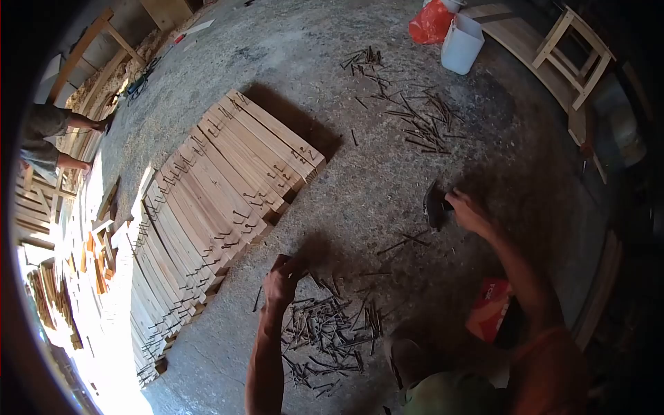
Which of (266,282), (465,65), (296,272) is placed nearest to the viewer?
(266,282)

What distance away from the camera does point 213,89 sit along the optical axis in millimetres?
651

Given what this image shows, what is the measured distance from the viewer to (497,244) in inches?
13.41

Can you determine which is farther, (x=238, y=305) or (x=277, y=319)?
(x=238, y=305)

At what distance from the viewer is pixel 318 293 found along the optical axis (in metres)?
0.495

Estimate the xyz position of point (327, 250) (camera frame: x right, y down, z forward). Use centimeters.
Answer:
(-3.4, 10.1, 51.2)

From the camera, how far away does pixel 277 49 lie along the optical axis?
665mm

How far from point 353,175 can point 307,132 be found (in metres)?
0.181

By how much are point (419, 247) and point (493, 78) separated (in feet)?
2.624

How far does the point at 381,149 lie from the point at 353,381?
65.4 centimetres

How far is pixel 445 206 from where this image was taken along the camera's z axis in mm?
502

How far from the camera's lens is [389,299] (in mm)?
483

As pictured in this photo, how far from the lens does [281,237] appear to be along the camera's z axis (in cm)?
52.5

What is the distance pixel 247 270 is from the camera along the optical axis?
51.2 centimetres

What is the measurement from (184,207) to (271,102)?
424 millimetres

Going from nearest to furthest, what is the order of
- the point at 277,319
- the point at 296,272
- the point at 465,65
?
1. the point at 277,319
2. the point at 296,272
3. the point at 465,65

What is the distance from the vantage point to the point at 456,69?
585mm

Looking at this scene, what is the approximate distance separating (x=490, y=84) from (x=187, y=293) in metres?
1.295

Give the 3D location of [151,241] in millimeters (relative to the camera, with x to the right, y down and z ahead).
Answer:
(-640, 111, 496)

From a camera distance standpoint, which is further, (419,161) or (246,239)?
(419,161)

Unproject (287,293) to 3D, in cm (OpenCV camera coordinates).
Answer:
(-11.8, 18.8, 43.2)

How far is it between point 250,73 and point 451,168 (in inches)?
30.90

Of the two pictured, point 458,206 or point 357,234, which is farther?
point 357,234
